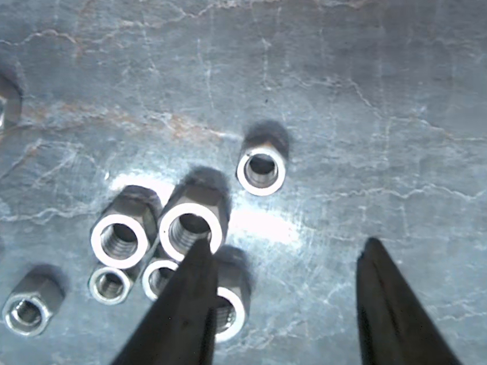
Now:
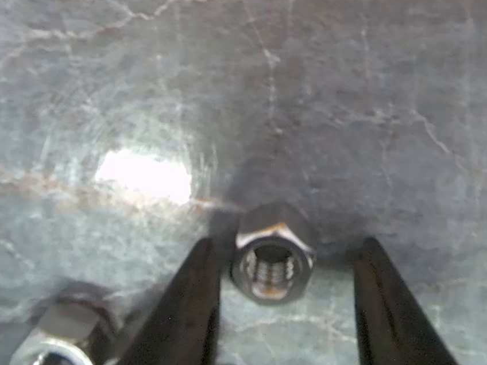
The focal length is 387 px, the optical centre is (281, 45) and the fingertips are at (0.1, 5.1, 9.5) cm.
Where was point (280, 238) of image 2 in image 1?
[267, 155]
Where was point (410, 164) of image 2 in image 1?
[347, 112]
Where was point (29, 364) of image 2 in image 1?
[102, 231]
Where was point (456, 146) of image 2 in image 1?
[374, 101]
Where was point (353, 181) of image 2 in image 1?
[312, 122]
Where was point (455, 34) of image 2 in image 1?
[373, 34]
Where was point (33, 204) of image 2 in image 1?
[111, 131]
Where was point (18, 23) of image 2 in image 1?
[114, 16]
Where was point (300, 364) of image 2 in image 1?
[275, 245]
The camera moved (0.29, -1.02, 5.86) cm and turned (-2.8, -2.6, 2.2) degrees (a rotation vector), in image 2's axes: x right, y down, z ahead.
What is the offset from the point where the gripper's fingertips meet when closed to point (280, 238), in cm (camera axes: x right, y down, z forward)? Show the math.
Match in image 1: (267, 155)
Lens distortion: small
Corrected for the turn = (267, 155) rotated by (2.8, 2.6, -2.2) degrees = (288, 135)
Parallax in y = 135 - 238 = -103 px
Pixels from centre = 135 - 45 = 90 px
Depth = (focal length * move down - pixels from centre * move ahead) / parallax = (387 * (-1.02) - 90 * 5.86) / (-103) = (-394.74 - 527.4) / (-103) = -922.14 / (-103) = 9.0 cm
Right of the camera: about 0.0 cm
Down from the camera: about 4.2 cm
From the fingertips = (right, down, depth) - fingertips = (0.0, 4.2, 9.0) - (0.1, 5.1, 9.5) = (-0.1, -0.9, -0.5) cm
Between the fingers? maybe
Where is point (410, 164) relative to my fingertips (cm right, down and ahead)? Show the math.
Match in image 1: (347, 112)
Lens distortion: small
Corrected for the turn = (347, 112) rotated by (2.8, 2.6, -2.2) degrees = (367, 90)
Parallax in y = 90 - 164 = -74 px
Pixels from centre = 90 - 45 = 45 px
Depth = (focal length * move down - pixels from centre * move ahead) / parallax = (387 * (-1.02) - 45 * 5.86) / (-74) = (-394.74 - 263.7) / (-74) = -658.44 / (-74) = 8.9 cm
Right of the camera = (x - centre x) * depth / focal length = (410 - 281) * 8.9 / 387 = 3.0 cm
Down from the camera = (y - centre y) * depth / focal length = (164 - 45) * 8.9 / 387 = 2.7 cm
From the fingertips = (right, down, depth) - fingertips = (3.0, 2.7, 8.9) - (0.1, 5.1, 9.5) = (2.9, -2.4, -0.6) cm
Between the fingers? no
